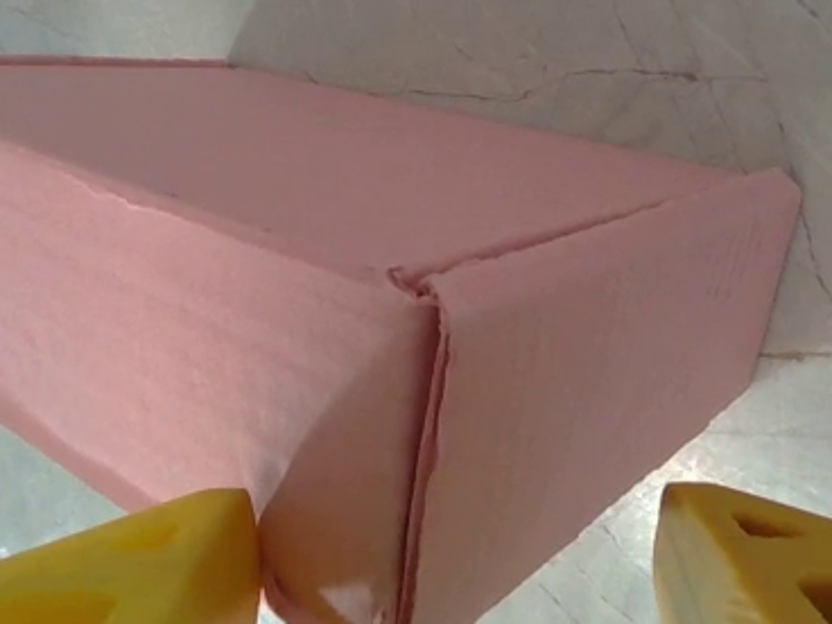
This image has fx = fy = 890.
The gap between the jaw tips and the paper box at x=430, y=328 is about 2.9 cm.
